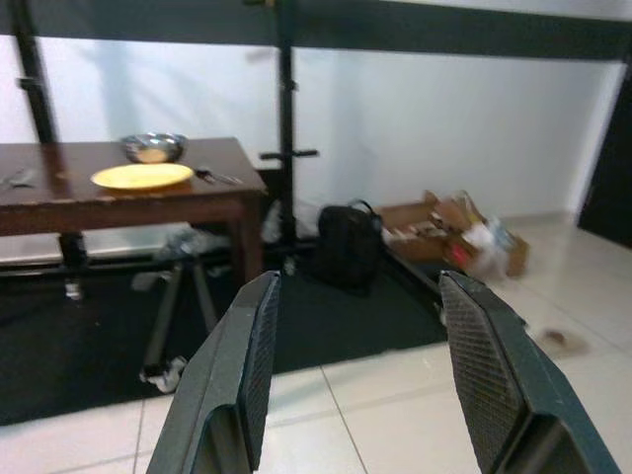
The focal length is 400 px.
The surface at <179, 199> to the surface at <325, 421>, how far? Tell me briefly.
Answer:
They're about 681 millimeters apart.
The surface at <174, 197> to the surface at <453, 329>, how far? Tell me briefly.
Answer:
They're about 779 millimeters apart.
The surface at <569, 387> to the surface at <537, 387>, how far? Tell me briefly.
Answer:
They're about 6 millimeters apart.
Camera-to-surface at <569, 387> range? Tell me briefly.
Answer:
Roughly 69 millimeters from the viewpoint.
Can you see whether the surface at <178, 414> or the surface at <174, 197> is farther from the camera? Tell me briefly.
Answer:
That would be the surface at <174, 197>.
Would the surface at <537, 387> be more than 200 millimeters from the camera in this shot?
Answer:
no
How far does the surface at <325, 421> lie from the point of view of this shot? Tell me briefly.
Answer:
About 1046 millimeters.
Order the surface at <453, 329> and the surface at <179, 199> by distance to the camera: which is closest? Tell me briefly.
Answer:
The surface at <453, 329> is closest.
